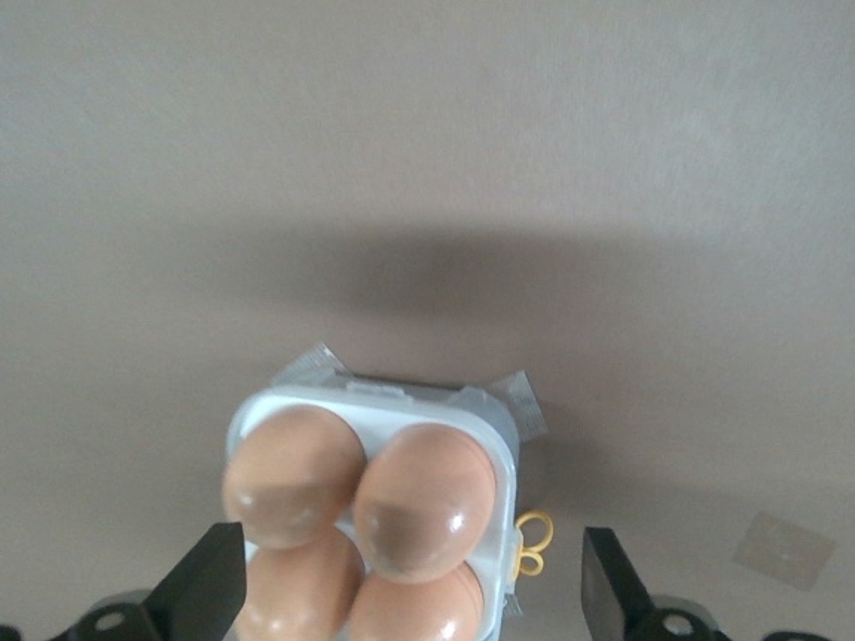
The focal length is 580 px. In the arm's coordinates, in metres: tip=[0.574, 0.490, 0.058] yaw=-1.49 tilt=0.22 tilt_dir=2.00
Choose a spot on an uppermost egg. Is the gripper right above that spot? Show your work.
Uppermost egg: at (428, 488)
Where the gripper would land: (419, 539)
Offset right in the picture ≈ 0.002 m
Offset up in the picture ≈ 0.012 m
Picture right, in the arm's axes = (cos(yaw), sin(yaw)) = (cos(-1.49), sin(-1.49)) = (0.081, -0.997)
Picture up, in the arm's axes = (-sin(yaw), cos(yaw)) = (0.997, 0.081)
Move = offset right × picture right + offset up × picture up = 0.002 × (0.081, -0.997) + 0.012 × (0.997, 0.081) = (0.012, -0.001) m
Goal = tip + move = (0.574, 0.490) + (0.012, -0.001) = (0.586, 0.489) m
Distance to move = √(0.012² + (-0.001)²) = 0.012 m
Lined up (within 0.02 m)? 0.012 < 0.02, so yes
